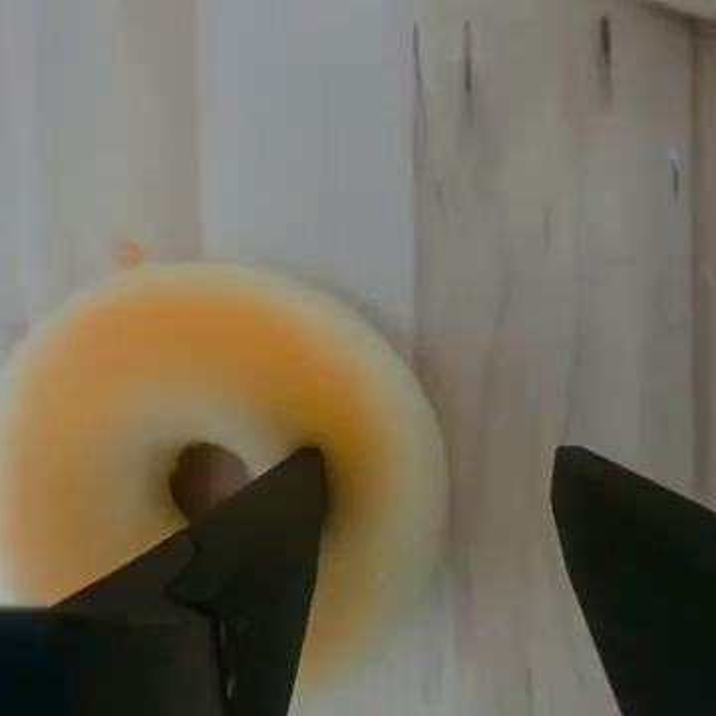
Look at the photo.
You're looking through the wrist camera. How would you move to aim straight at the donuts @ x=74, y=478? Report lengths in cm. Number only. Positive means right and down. (-7.1, 0.8)
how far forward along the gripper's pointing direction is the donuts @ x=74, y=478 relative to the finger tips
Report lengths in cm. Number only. 1.2
